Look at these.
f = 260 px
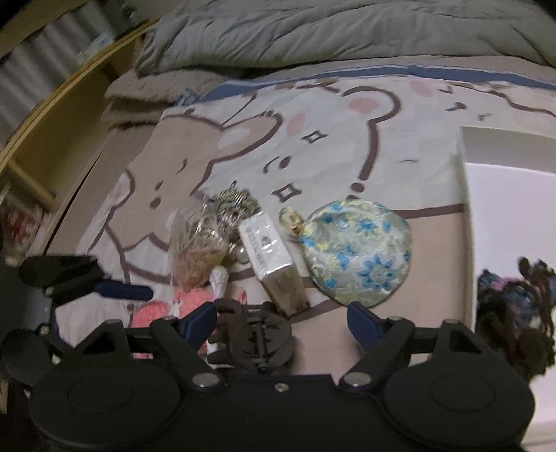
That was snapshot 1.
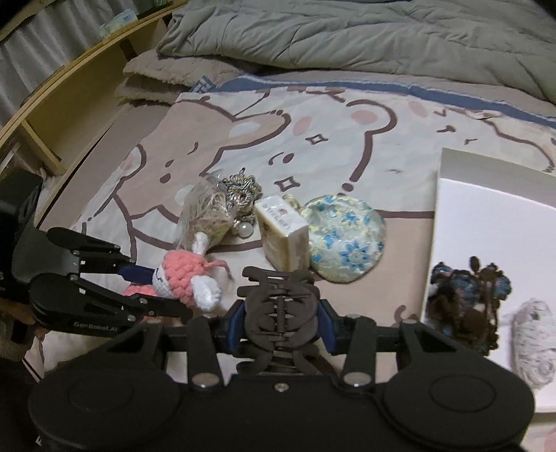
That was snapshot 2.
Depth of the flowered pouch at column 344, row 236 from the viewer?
0.249 meters
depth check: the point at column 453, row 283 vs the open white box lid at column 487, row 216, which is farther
the open white box lid at column 487, row 216
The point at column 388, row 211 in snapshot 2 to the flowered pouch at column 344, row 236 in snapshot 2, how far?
0.080 meters
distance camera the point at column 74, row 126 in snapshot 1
0.716 meters
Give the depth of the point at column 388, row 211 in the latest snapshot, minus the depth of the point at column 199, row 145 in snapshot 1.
-0.167 meters
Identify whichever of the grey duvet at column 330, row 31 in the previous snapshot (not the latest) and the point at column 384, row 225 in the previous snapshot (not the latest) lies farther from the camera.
the grey duvet at column 330, row 31 in the previous snapshot (not the latest)
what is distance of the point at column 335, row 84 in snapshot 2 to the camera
0.464 meters
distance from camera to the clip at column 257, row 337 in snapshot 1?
0.166 meters
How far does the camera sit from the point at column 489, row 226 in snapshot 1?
0.185 meters
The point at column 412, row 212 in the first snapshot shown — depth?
0.228 meters
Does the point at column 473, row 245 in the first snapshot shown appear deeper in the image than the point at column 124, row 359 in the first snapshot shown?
yes
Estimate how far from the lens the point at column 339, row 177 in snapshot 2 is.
0.328 meters
